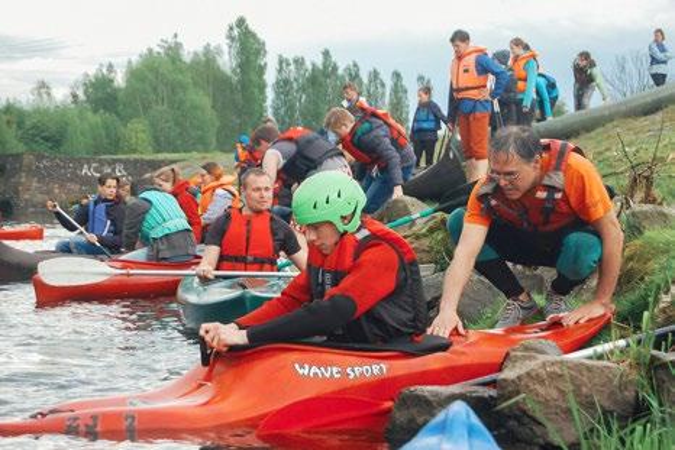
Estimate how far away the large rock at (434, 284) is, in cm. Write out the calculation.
Opposite edges: (438, 272), (438, 298)
Physical size ≈ 17.1 cm
Size in the image = 298 - 272 = 26 px
Focal length ≈ 1210 px
Distance = focal length · physical size / size in the image = 1210 · 17.1 / 26 = 795.8 cm
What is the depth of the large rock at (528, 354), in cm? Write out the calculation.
Opposite edges: (501, 364), (561, 350)
Physical size ≈ 27.2 cm
Size in the image = √((561 - 501)² + (364 - 350)²) = 62 px
Distance = focal length · physical size / size in the image = 1210 · 27.2 / 62 = 530.8 cm
